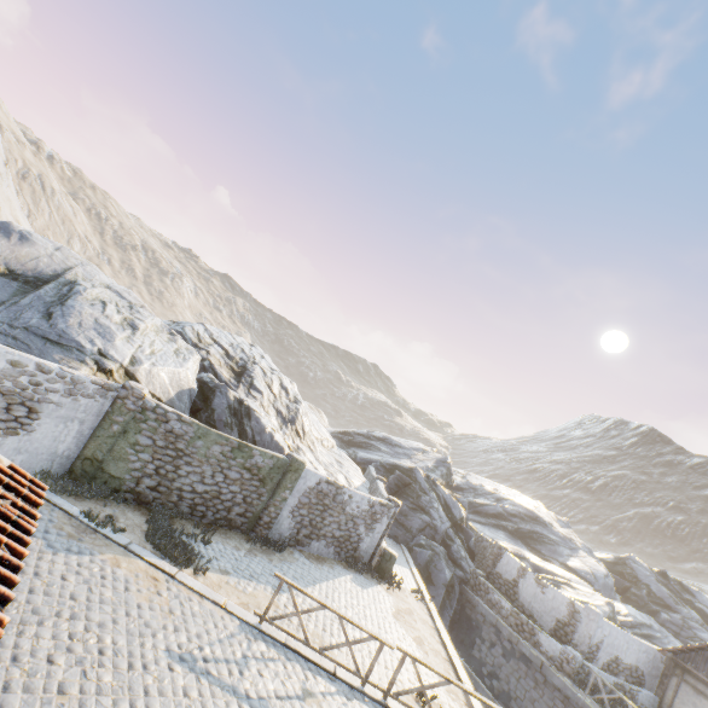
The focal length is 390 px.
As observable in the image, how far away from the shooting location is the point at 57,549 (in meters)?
8.36

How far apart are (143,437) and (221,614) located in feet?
18.2

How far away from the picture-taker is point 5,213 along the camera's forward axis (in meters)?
34.3

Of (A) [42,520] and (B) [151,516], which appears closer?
(A) [42,520]

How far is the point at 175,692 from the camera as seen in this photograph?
669cm

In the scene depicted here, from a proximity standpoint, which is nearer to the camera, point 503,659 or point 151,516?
point 151,516

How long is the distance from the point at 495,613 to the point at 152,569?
65.9 ft

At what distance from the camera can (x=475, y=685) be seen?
20.0 meters

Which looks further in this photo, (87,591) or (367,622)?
(367,622)

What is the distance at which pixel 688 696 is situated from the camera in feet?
61.3

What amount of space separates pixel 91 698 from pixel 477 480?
39.7 m

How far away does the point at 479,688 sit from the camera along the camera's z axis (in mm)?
19830

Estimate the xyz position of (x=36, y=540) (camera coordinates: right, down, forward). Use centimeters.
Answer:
(-683, 404, 826)

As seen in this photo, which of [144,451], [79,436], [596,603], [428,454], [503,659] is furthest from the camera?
[428,454]

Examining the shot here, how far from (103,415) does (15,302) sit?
455 centimetres

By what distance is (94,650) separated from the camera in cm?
660

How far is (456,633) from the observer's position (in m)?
22.6

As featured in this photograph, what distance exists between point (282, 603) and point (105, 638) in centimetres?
524

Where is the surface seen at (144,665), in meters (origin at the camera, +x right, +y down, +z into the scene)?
(-3.72, 5.54, 6.86)

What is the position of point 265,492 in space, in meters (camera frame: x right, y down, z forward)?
(-3.29, 5.14, 14.29)

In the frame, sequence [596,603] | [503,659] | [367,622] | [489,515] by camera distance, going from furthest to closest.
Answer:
[489,515] > [596,603] > [503,659] > [367,622]

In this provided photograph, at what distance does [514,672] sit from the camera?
19.4 meters

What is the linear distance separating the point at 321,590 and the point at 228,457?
217 inches
